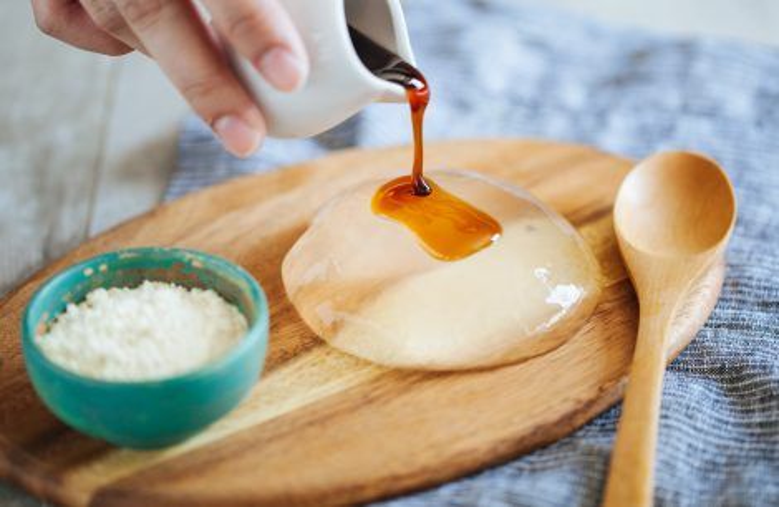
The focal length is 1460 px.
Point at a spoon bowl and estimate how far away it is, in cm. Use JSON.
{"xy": [675, 204], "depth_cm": 53.7}
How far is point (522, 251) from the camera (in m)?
0.499
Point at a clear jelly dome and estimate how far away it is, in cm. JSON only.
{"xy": [435, 294], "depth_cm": 48.0}
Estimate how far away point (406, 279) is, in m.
0.487
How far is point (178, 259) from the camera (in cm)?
45.3
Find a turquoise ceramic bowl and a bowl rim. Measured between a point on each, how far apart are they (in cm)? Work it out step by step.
Turquoise ceramic bowl: at (156, 396), depth ≈ 40.5 cm
Bowl rim: at (174, 380), depth ≈ 40.4 cm
Offset across the image ≈ 0.7 cm
Depth offset = 40.5 - 40.4 = 0.1 cm
Total distance = √(offset across the image² + depth offset²) = √(0.7² + 0.1²) = 0.7 cm
